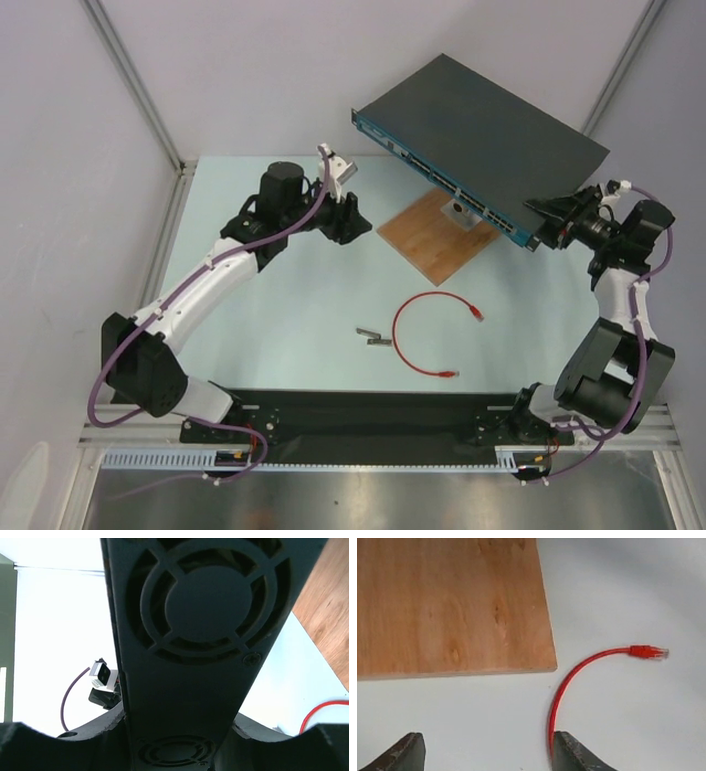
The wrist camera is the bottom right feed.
Question: does the tool need to go right to center on the wooden board at pixel 439,586
Answer: no

Question: Would the gripper still be short of the wooden board at pixel 439,586 after advancing 60 cm in the direction it points?
Answer: no

